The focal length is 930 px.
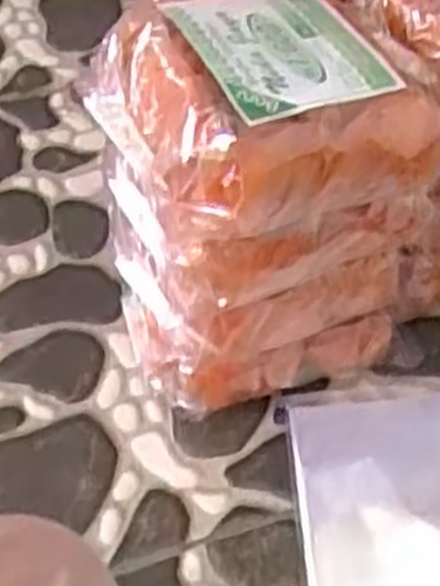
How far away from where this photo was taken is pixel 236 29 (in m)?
0.438

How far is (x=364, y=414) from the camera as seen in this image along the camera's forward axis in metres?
0.578

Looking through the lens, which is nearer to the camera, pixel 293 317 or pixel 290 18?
pixel 290 18

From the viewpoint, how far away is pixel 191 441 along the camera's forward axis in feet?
1.922

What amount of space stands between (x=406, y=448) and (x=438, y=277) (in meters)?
0.113

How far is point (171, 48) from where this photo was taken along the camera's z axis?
1.404 feet

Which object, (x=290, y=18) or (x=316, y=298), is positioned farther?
(x=316, y=298)

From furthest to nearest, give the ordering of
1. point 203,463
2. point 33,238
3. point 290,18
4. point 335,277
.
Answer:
point 33,238 > point 203,463 > point 335,277 > point 290,18

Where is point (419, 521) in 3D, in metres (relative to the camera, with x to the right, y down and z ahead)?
(0.111, 0.125, 0.531)

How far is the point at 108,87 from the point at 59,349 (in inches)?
8.76

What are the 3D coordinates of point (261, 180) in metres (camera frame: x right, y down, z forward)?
(0.018, -0.049, 0.406)

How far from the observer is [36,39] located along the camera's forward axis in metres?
0.787

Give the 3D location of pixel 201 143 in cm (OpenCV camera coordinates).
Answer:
(-0.8, -6.4, 40.1)

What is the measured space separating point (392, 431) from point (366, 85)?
22.7 centimetres

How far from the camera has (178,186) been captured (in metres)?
0.415

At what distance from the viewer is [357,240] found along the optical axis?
489 millimetres

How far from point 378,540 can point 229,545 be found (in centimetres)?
8.3

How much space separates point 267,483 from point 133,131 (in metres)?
0.240

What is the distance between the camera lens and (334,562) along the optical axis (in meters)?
0.534

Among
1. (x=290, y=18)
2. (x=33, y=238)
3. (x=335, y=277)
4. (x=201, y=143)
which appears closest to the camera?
(x=201, y=143)

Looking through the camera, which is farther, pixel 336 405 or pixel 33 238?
pixel 33 238

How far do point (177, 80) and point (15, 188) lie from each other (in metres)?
0.311

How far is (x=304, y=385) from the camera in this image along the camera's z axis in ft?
1.924
